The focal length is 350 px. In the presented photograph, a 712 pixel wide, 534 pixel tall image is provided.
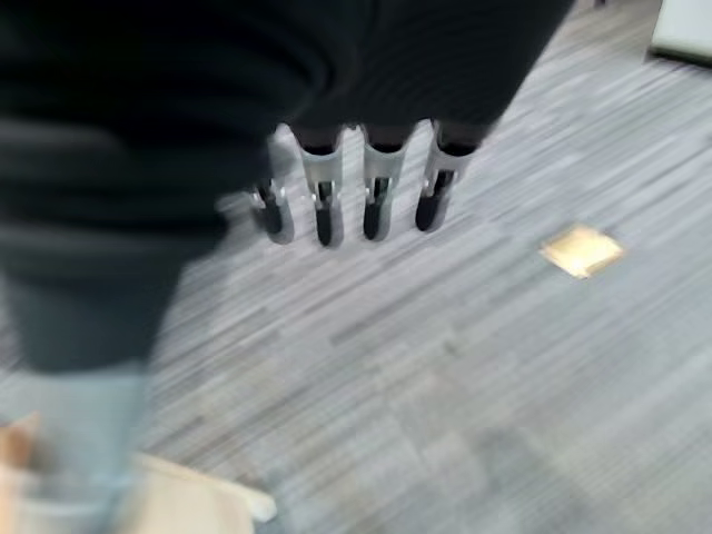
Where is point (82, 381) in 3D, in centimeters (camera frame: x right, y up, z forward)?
(-7.6, -2.9, 10.4)

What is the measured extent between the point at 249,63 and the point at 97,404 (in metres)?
0.12

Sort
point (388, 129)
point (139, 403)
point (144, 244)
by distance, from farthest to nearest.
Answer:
point (139, 403)
point (388, 129)
point (144, 244)

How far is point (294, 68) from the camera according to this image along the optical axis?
0.06 m

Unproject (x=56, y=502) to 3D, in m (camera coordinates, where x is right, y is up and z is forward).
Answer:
(-0.116, -0.090, 0.143)

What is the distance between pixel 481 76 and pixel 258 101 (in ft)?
0.16

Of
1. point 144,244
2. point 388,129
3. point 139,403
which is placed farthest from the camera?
point 139,403

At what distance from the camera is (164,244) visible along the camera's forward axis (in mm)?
71

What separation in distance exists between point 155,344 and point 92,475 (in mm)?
84

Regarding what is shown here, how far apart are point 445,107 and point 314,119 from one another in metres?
0.03

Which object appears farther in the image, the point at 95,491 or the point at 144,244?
the point at 95,491

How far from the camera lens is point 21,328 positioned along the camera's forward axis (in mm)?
85

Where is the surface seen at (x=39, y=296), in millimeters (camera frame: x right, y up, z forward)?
(-66, -3, 78)

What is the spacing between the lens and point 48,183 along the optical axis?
0.175 ft

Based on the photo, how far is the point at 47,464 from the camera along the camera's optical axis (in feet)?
0.43

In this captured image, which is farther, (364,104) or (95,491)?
(95,491)

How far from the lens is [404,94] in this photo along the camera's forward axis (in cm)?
7.7

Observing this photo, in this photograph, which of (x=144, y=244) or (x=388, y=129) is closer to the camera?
(x=144, y=244)

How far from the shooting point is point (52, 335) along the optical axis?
8.8cm

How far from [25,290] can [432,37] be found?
0.10 m

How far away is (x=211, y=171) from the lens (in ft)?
0.20

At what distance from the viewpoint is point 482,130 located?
0.09m
